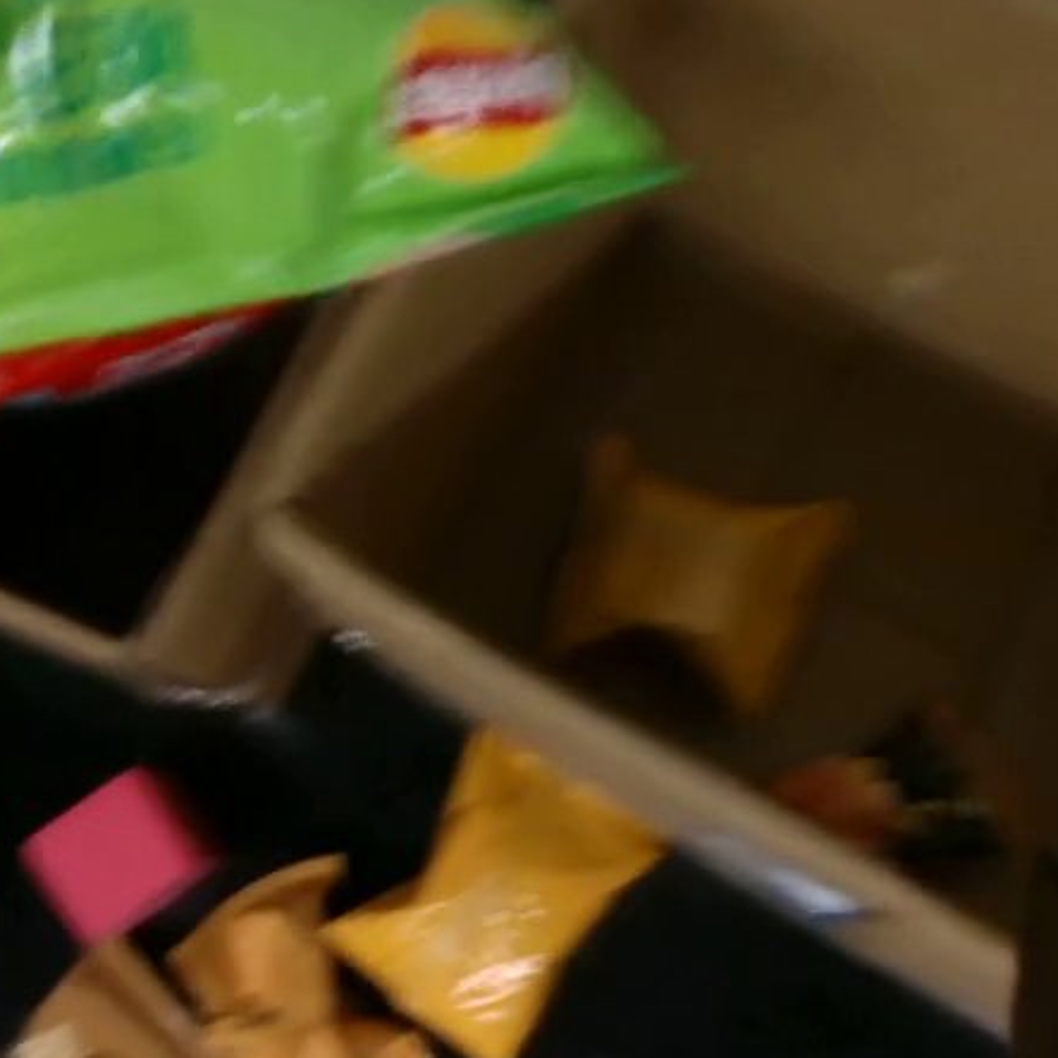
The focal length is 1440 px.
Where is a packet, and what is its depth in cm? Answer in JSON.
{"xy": [469, 946], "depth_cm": 44.2}
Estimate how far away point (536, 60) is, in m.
0.316
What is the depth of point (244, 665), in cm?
43.1
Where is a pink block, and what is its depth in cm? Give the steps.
Pixel: (113, 860)
Opposite edges: (79, 805), (154, 910)
Size in pixels = sqrt((154 - 79)^2 + (910 - 805)^2) = 129 px
True size: about 3.9 cm
Depth = focal length * true size / size in pixels = 1440 * 3.9 / 129 = 43.5 cm
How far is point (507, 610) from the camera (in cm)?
47.9
